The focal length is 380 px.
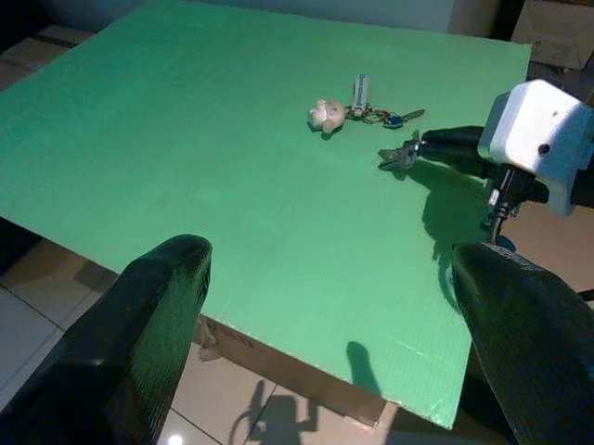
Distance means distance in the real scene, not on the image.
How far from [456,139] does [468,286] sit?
0.22 m

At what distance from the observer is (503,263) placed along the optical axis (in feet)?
0.26

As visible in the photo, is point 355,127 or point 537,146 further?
point 355,127

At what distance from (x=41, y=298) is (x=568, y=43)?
1334 mm

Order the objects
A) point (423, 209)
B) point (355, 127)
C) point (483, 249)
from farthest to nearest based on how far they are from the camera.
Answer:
point (355, 127) → point (423, 209) → point (483, 249)

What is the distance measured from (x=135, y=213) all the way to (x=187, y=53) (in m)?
0.27

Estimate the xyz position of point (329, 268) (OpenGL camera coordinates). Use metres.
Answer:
(0.022, -0.034, -0.285)

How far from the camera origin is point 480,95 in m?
0.39

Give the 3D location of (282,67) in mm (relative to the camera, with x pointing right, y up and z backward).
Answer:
(-21, 190, -453)

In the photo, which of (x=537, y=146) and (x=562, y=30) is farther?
(x=562, y=30)

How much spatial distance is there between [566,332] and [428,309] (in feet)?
0.69

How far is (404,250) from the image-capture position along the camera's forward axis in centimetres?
29.0

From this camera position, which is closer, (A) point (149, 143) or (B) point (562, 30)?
(A) point (149, 143)

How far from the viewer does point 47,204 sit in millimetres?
343

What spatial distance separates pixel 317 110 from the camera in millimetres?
364

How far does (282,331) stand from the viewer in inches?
10.15

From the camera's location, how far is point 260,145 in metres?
0.37

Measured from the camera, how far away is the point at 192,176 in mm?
352

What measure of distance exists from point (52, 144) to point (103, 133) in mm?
54

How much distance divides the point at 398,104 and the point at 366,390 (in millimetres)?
287

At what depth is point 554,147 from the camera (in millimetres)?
203

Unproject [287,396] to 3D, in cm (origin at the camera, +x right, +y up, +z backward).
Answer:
(-2.5, -33.6, -72.6)

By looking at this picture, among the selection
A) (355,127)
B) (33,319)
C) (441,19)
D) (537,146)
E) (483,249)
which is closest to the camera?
(483,249)
